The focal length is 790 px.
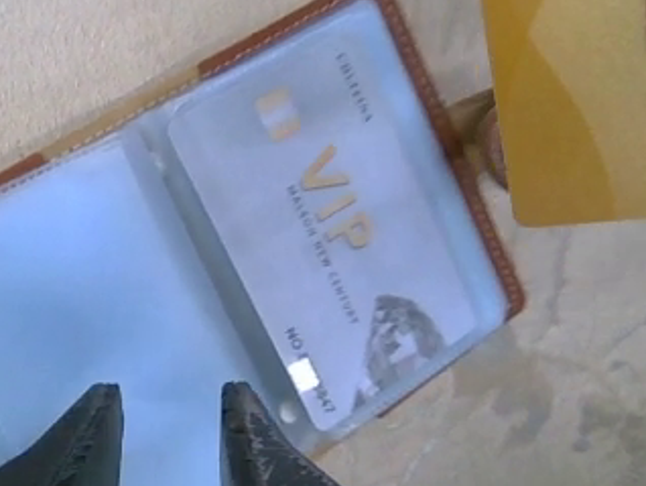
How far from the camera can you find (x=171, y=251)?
0.589 ft

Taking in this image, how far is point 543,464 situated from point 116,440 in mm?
154

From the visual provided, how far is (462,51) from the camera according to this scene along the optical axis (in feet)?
0.748

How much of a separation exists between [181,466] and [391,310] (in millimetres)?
66

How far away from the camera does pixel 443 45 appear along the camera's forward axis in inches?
8.85

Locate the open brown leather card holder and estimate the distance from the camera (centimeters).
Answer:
(23, 301), 16.3 centimeters

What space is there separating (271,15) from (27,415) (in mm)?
113

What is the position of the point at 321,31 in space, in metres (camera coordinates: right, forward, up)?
(-0.001, 0.194, 0.051)

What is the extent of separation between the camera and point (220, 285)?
0.608 ft

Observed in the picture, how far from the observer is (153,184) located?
0.578 feet

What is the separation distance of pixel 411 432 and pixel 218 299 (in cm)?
7.6

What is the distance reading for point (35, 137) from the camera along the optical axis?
0.564 feet

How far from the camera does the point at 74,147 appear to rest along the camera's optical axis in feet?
0.577

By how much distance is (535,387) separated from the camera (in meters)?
0.248

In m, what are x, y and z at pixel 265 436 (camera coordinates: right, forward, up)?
(-0.008, 0.112, -0.027)

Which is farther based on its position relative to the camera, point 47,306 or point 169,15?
point 169,15

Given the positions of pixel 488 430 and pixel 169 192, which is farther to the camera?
pixel 488 430

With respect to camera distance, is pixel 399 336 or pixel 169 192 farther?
pixel 399 336
